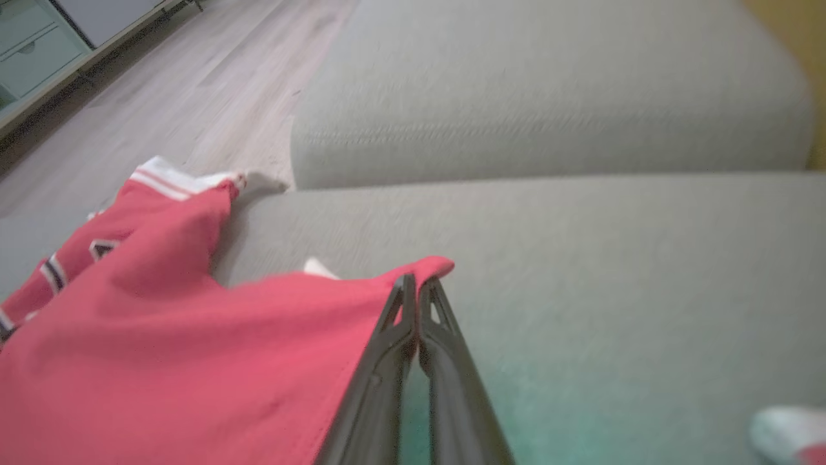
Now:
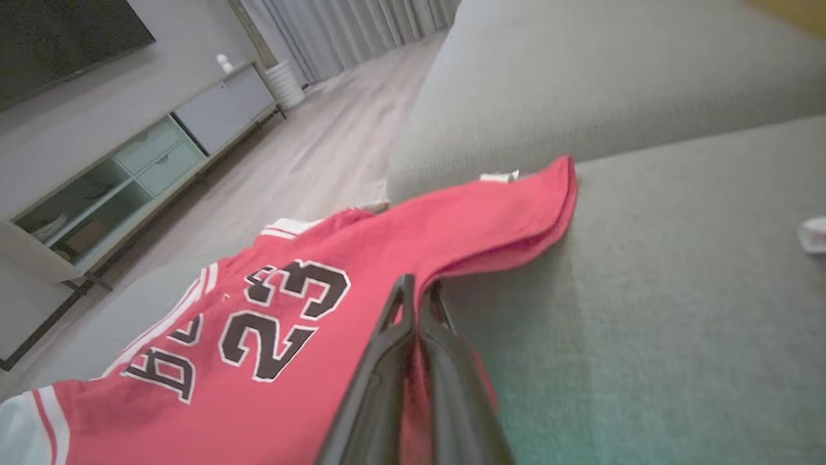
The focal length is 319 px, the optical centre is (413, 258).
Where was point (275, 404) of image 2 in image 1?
out of view
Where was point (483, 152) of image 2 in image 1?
[406, 130]
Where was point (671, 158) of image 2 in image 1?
[618, 215]
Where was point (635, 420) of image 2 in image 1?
out of view
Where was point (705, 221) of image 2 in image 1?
[641, 345]
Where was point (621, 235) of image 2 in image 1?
[535, 346]
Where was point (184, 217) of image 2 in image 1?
[62, 127]
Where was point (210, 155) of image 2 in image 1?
[97, 48]
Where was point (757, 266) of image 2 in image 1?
[690, 447]
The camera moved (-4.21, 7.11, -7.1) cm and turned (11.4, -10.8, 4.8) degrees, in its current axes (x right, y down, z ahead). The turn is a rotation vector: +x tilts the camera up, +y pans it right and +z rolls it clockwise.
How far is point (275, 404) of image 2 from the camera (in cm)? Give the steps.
In image 1: out of view, so can't triangulate
Estimated depth ~ 17.1 cm
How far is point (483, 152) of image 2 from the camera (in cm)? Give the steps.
In image 1: (406, 130)
Lens distortion: small
Without the rotation = (406, 130) rotated by (-11.4, 10.8, -4.8) degrees = (458, 197)
Parallax in y = 197 - 152 = 45 px
Pixels from centre = 197 - 258 = -61 px
Depth = (focal length * move down - pixels from centre * move ahead) / parallax = (319 * 7.11 - (-61) * (-7.1)) / 45 = (2268.09 - 433.1) / 45 = 1834.99 / 45 = 40.8 cm
